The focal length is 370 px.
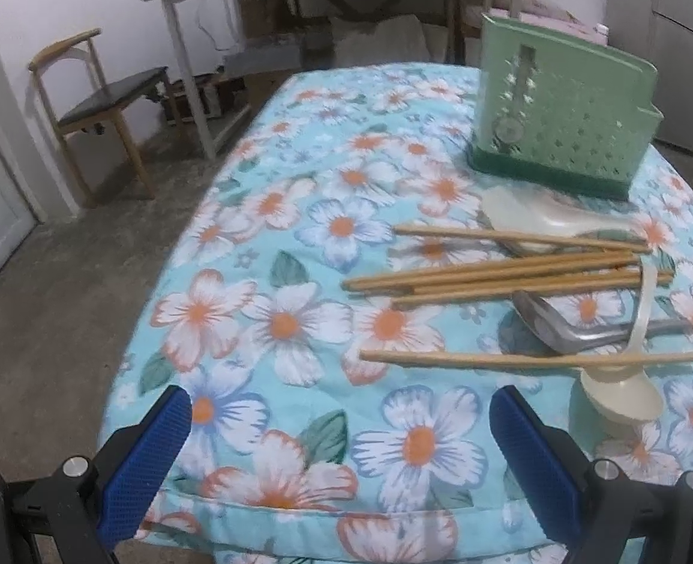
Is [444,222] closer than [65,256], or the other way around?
[444,222]

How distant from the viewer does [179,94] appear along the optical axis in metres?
1.53

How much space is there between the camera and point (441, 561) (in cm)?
12.7

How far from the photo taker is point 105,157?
4.287ft

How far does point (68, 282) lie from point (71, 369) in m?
0.37

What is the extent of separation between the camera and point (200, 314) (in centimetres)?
22.0

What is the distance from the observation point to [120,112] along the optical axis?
3.152 ft

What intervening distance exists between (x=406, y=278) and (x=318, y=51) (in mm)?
1425

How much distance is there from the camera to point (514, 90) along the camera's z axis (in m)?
0.24

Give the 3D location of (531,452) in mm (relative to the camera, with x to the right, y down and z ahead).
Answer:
(47, 42, 78)

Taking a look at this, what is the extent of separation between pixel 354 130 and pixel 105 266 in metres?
1.01

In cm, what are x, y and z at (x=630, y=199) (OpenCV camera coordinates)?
(29.1, -8.5, 28.8)

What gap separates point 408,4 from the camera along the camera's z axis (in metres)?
1.48

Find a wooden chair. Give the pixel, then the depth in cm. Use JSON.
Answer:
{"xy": [96, 108], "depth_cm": 92.4}

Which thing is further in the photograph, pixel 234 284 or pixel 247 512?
pixel 234 284

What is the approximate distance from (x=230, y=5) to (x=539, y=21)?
153.6 centimetres

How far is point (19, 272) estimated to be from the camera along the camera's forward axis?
1026mm

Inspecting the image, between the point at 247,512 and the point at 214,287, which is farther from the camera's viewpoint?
the point at 214,287
